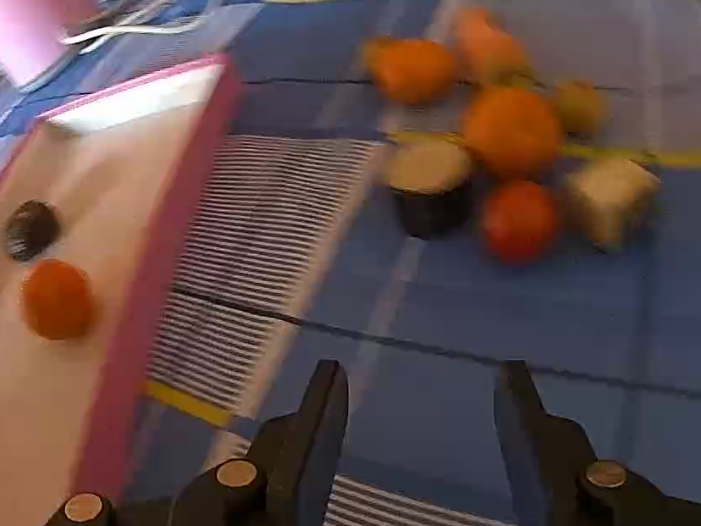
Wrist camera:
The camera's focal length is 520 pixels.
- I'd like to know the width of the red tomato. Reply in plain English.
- A gripper closing on the red tomato needs an opening of about 2.9 centimetres.
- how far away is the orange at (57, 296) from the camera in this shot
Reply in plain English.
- The estimated depth of the orange at (57, 296) from the camera is 19.6 centimetres.
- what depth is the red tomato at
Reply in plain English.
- The scene depth at the red tomato is 18.2 centimetres.
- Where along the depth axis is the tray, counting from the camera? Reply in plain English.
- Along the camera's viewing axis, the tray is 18.9 centimetres out.
